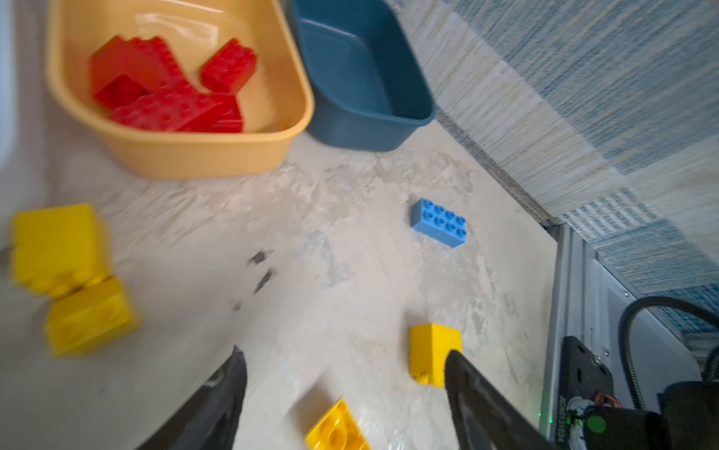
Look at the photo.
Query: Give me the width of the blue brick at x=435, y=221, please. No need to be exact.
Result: ~3 cm
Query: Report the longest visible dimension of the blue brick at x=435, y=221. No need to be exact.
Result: ~7 cm
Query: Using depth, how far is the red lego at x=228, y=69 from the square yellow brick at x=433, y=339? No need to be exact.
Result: ~30 cm
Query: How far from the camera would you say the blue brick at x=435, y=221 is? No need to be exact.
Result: ~29 cm
